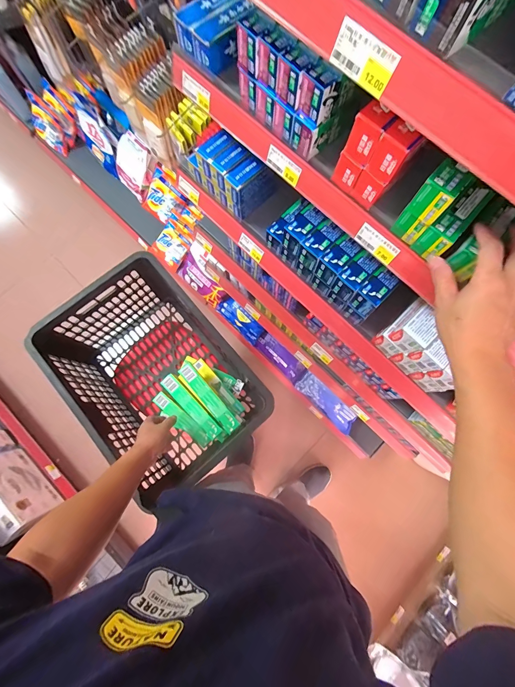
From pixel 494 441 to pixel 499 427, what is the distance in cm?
1.3

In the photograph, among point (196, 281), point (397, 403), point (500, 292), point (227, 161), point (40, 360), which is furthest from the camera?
point (196, 281)

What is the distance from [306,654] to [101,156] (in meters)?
1.660

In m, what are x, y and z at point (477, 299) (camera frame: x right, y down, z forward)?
(0.223, -0.044, 0.308)

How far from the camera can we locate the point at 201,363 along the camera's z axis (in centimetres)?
82.3

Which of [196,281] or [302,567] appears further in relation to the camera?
[196,281]

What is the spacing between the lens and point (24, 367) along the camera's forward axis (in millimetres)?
1495

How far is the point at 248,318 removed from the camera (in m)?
1.170

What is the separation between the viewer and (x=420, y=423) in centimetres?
65.7

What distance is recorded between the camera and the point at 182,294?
705 mm

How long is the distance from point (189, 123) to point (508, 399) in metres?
0.937

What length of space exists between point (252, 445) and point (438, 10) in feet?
4.004

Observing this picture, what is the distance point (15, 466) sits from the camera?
1026mm

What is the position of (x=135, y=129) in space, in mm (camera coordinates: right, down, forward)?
(-453, -794, 1128)

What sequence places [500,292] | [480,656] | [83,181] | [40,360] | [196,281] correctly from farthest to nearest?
[83,181] → [196,281] → [40,360] → [500,292] → [480,656]

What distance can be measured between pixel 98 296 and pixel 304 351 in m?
0.576

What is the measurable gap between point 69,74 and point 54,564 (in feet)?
4.900

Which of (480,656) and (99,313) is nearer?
(480,656)

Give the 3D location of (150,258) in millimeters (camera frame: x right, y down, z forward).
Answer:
(-256, -203, 726)

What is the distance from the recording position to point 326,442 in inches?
50.06

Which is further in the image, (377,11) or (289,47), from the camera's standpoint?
(289,47)

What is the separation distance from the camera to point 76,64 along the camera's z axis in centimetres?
103.1

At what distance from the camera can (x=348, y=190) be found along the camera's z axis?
0.394 metres
